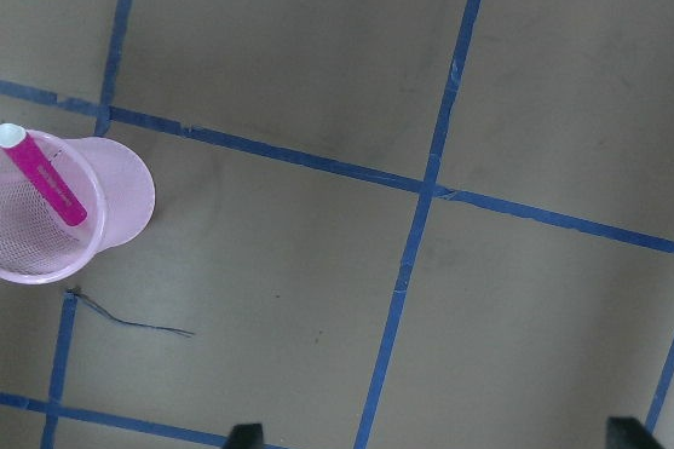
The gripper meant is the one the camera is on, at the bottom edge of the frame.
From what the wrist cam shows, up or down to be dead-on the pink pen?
up
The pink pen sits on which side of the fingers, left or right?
left
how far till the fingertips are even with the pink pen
151 millimeters
